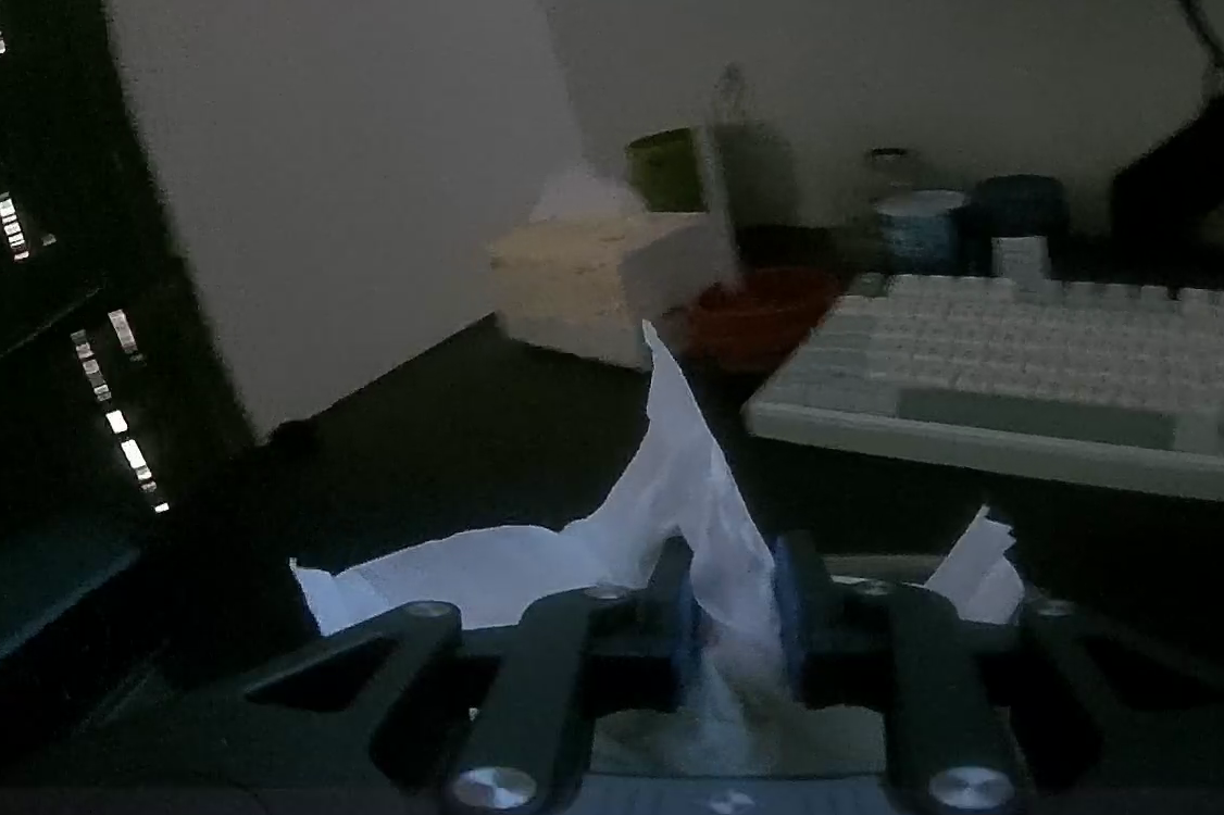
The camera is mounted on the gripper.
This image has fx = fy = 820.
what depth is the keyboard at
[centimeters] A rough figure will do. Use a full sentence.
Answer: Along the camera's viewing axis, the keyboard is 29 cm out.
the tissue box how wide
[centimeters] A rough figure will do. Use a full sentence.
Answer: The true width of the tissue box is 9 cm.
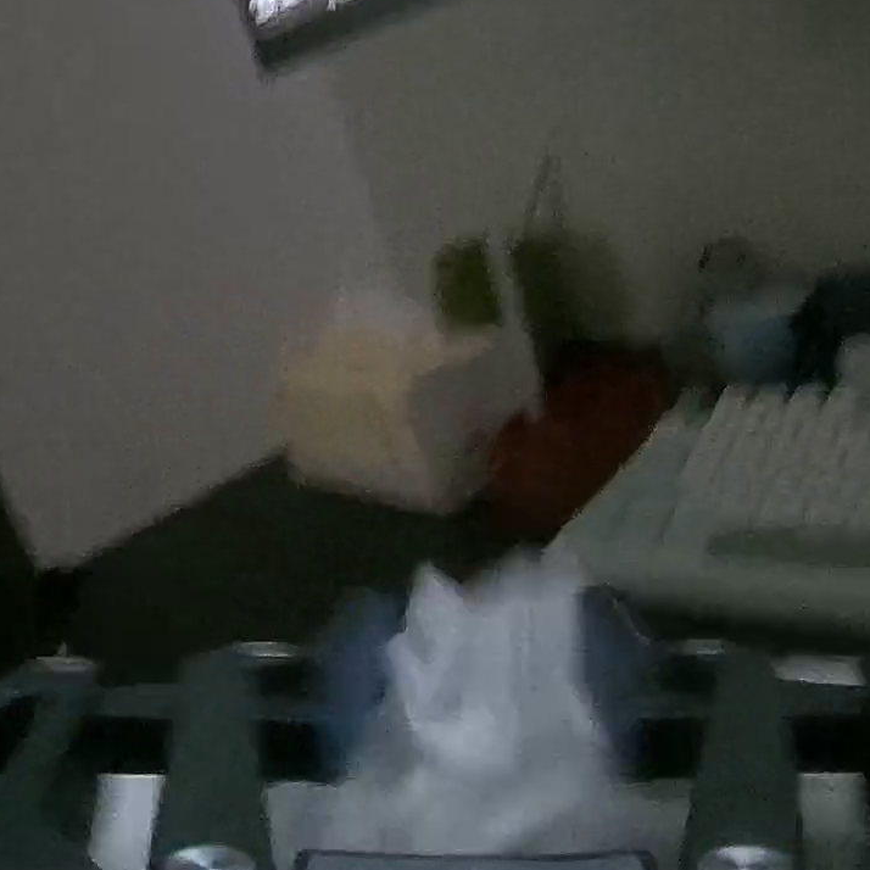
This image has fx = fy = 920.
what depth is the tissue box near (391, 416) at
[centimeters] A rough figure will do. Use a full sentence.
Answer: Along the camera's viewing axis, the tissue box near (391, 416) is 48 cm out.
